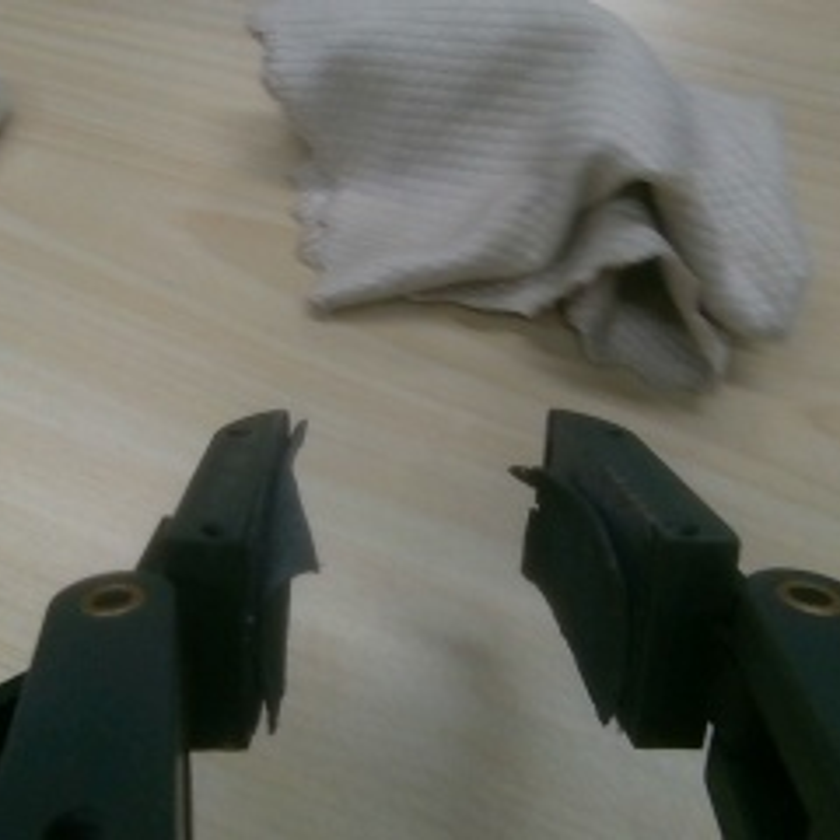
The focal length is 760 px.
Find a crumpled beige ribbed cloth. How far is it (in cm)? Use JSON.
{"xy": [554, 173], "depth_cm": 15.1}
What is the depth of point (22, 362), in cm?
16.3
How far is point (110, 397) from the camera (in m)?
0.16
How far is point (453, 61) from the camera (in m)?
0.16
